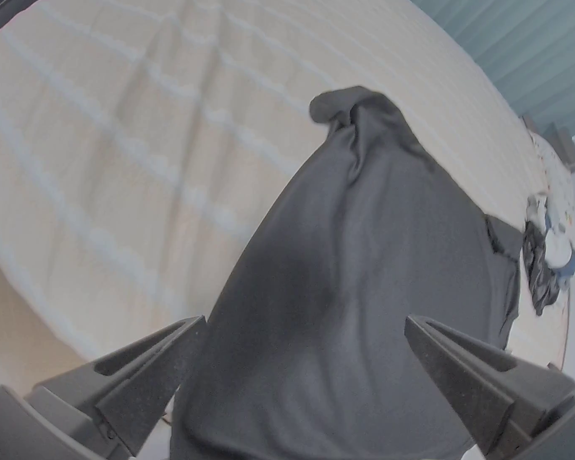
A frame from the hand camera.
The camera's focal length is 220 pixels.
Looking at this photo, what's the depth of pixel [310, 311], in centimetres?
17.8 cm
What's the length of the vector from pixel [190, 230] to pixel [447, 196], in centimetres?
33.3 cm
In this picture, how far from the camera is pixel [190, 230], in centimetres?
16.5 cm
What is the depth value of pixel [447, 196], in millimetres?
270 mm
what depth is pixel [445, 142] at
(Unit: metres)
0.306 m
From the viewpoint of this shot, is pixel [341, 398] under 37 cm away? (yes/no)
yes
